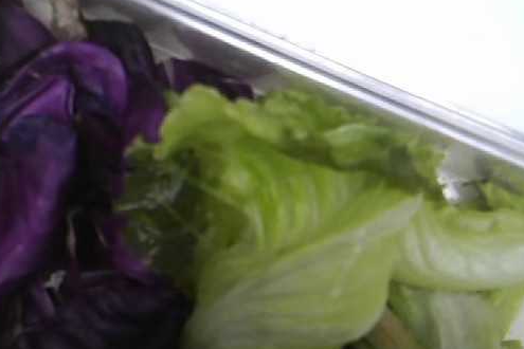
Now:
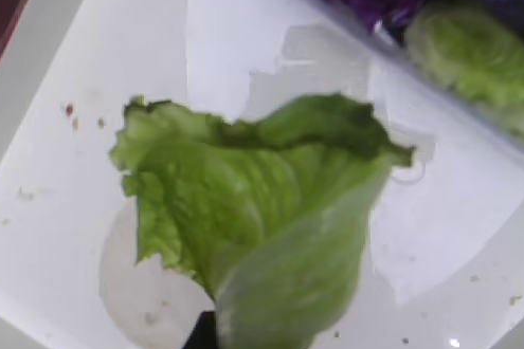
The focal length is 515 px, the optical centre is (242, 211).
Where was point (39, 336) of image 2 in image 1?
out of view
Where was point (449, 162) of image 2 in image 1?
out of view
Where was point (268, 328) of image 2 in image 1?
moved
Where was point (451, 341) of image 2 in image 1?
out of view
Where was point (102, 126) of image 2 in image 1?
out of view
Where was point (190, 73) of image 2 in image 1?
out of view
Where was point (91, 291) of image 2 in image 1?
out of view
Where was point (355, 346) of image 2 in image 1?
out of view
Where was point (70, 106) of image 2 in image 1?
out of view
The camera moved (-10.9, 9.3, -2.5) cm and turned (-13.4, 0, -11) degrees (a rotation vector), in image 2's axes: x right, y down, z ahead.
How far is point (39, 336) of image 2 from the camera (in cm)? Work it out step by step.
In image 1: out of view, so can't triangulate
Depth by eye ≈ 27.4 cm
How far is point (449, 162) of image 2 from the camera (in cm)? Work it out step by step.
In image 1: out of view, so can't triangulate
Depth by eye ≈ 21.3 cm
